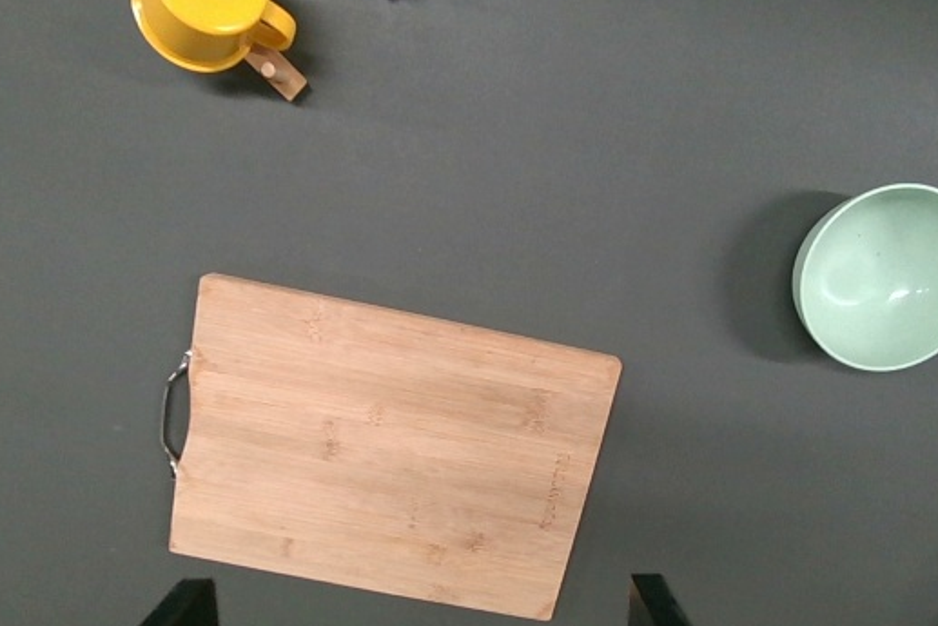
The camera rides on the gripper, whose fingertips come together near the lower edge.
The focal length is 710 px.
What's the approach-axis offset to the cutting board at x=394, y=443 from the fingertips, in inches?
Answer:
To be level with the cutting board at x=394, y=443, the gripper must still advance 15.8 in.
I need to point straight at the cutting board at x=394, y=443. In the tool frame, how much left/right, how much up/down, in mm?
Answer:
In the tool frame, pointing the fingers straight at the cutting board at x=394, y=443 calls for a shift of 51 mm left and 44 mm down.
